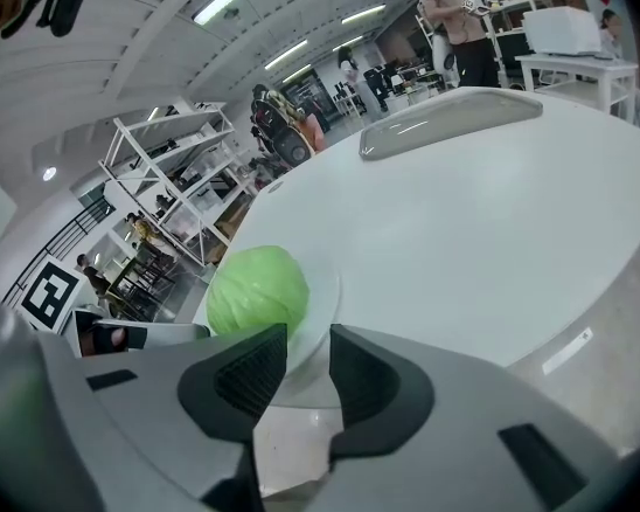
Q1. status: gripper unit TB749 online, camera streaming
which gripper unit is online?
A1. TB749

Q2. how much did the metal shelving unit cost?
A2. Can't tell the shelving's price from a photo.

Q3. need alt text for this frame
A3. Wrist view of a gripper over a white table with a green cabbage on a white plate.

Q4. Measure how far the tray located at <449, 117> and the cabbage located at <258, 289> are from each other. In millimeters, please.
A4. ~431 millimetres.

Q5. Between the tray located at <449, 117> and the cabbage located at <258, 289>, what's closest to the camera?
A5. The cabbage.

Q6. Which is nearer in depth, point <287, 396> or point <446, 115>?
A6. Point <287, 396>.

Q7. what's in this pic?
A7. A two-jaw gripper reaches over a white table holding a green cabbage on a plate and a long greyish translucent object, with shelves and people in the workspace behind.

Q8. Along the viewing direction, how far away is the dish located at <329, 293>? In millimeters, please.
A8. ~158 millimetres.

